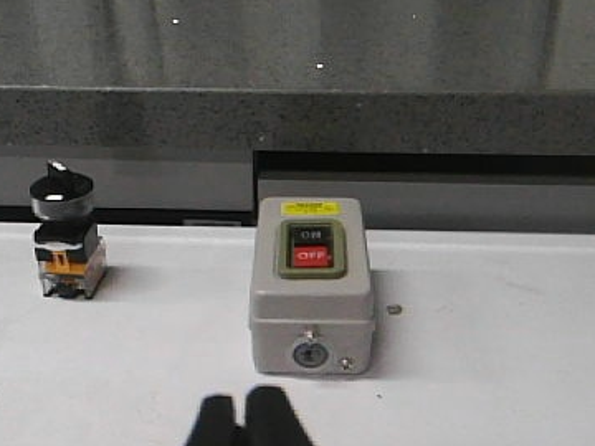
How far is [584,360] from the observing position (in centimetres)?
41.6

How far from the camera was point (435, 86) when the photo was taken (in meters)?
0.489

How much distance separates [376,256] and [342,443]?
164mm

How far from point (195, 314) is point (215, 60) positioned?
182mm

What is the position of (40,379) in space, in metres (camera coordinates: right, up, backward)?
(-0.127, -0.077, -0.393)

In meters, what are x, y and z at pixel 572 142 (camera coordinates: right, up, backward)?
(0.159, 0.047, -0.491)

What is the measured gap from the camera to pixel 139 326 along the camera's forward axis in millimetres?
433

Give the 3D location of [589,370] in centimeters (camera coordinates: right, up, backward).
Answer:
(14.1, -7.2, -40.8)

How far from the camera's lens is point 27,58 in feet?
1.759

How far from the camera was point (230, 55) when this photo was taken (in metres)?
0.547

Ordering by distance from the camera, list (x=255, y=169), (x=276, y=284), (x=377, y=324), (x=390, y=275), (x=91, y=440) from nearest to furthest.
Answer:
(x=91, y=440), (x=276, y=284), (x=377, y=324), (x=390, y=275), (x=255, y=169)

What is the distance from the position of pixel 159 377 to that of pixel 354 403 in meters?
0.096

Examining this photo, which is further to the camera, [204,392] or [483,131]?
[483,131]

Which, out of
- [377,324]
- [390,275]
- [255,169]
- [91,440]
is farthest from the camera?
[255,169]

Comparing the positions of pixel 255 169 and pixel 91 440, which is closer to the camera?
pixel 91 440

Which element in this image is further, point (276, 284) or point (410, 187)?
point (410, 187)

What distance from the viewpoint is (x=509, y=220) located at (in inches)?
21.01

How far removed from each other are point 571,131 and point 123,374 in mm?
289

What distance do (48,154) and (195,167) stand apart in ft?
0.308

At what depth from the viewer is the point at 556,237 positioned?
529 mm

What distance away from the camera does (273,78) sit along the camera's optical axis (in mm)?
504

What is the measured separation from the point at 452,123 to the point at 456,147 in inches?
0.64

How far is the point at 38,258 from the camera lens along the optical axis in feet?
1.452
